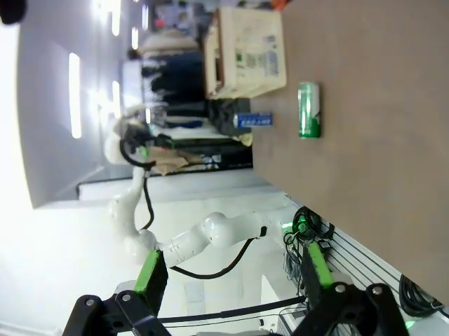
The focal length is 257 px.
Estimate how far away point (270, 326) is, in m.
1.066
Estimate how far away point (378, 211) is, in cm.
41.0
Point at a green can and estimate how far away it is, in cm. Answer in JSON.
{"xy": [309, 109], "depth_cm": 56.5}
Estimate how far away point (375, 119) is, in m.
0.397
